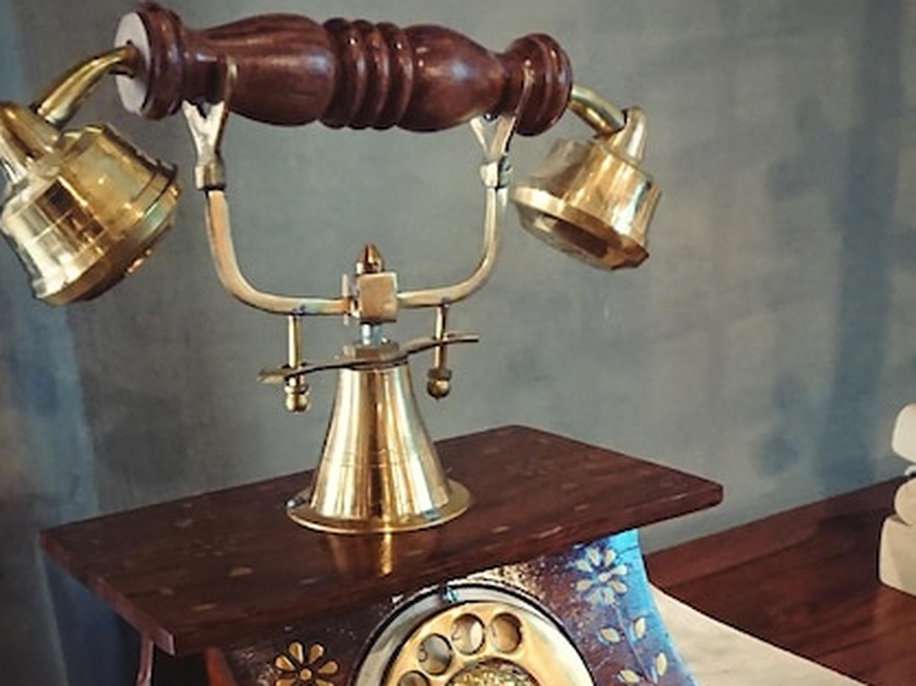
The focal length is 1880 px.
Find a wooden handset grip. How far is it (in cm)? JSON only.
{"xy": [342, 73], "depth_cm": 49.6}
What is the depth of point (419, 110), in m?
0.513
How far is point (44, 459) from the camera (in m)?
0.677
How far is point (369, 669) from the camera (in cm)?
52.6
